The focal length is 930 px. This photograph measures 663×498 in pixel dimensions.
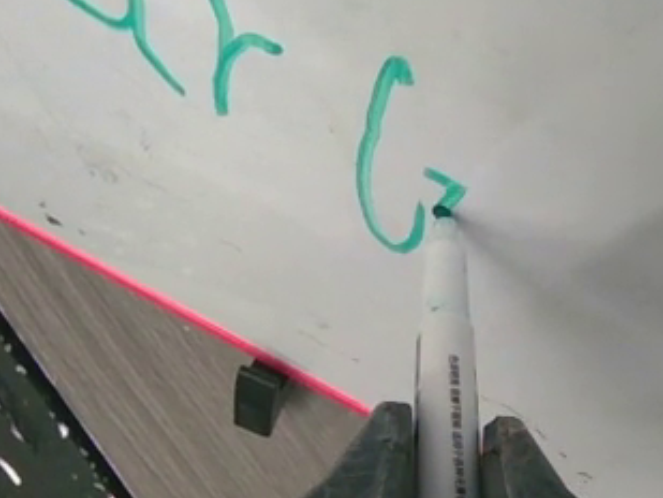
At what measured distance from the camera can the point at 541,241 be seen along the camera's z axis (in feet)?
0.58

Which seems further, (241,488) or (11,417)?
(11,417)

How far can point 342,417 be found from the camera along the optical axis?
32.1 cm

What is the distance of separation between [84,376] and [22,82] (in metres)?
0.14

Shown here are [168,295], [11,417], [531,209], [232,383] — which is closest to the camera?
[531,209]

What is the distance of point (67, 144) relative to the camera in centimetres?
25.7

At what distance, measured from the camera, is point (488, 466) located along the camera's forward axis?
0.12m

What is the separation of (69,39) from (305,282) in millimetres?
79

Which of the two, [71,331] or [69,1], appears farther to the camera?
[71,331]

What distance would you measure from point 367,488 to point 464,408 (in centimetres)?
3.4

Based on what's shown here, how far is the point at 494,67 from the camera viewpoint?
0.15 metres

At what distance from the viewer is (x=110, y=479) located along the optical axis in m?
0.35

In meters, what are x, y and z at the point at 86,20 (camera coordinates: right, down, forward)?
(-0.049, -0.047, 0.205)

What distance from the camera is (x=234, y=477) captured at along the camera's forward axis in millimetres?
337

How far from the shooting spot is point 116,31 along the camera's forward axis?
202mm

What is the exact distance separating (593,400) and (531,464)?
0.10m

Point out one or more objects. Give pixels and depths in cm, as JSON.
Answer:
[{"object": "single curved stroke", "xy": [363, 159], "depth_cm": 18.7}, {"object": "marker", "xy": [440, 355], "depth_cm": 14.7}]

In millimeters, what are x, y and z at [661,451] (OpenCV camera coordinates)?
(80, 49, 212)
